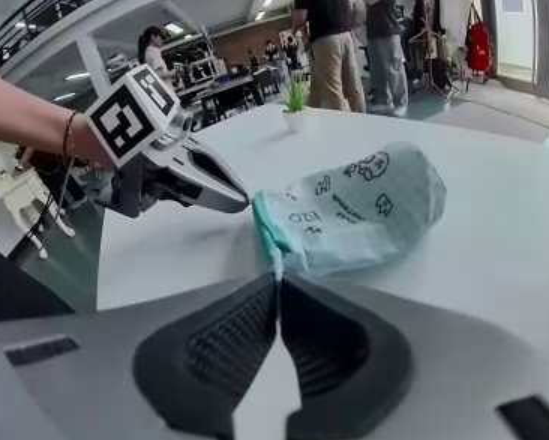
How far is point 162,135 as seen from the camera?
204 mm

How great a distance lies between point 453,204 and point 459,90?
10.750 ft

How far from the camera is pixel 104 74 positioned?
284.2 cm

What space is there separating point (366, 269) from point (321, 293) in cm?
11.4

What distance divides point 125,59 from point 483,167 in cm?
498.1

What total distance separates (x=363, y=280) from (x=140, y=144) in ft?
0.743

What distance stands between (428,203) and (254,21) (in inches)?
213.44

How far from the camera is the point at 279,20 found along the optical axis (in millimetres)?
3556

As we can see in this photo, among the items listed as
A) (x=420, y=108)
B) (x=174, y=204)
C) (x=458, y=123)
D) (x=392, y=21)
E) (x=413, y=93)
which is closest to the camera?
(x=174, y=204)

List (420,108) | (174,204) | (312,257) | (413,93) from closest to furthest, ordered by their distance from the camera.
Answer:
(312,257) → (174,204) → (420,108) → (413,93)

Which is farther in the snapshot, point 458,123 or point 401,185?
point 458,123

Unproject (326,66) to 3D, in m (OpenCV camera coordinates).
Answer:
(0.391, -1.116, 1.386)

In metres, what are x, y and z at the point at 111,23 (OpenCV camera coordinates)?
(-2.827, -3.073, 2.348)

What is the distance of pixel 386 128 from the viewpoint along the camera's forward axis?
0.376 meters

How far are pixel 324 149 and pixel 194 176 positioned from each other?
247 millimetres

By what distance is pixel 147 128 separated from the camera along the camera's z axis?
0.172 m

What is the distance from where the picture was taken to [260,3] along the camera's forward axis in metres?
3.363

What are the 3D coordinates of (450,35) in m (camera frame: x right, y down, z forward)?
(2.216, -2.111, 1.707)

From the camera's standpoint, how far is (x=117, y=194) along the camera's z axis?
0.754ft

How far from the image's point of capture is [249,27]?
11.871 feet

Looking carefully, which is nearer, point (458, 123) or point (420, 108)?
point (458, 123)

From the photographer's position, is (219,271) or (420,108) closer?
(219,271)

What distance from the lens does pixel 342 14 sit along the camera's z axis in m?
1.149
